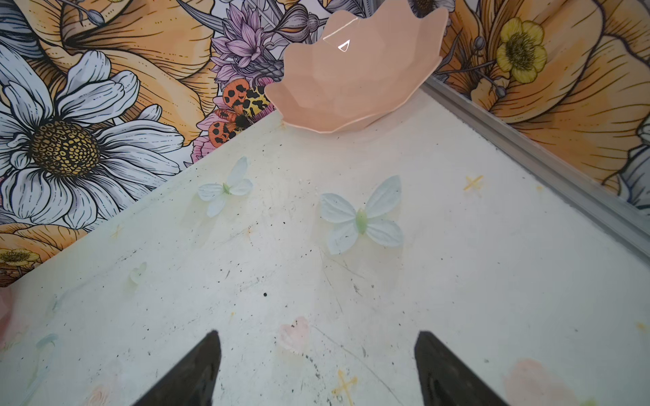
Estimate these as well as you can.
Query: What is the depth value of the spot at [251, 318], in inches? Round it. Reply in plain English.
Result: The depth of the spot at [251, 318] is 10 in.
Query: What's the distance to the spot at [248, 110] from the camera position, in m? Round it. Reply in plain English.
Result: Looking through the camera, the spot at [248, 110] is about 0.44 m away.
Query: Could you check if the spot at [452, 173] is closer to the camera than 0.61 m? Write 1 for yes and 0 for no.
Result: 1
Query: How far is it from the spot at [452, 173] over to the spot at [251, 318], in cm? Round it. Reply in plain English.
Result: The distance from the spot at [452, 173] to the spot at [251, 318] is 28 cm.
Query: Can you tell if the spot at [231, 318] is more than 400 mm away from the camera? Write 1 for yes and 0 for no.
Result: 0
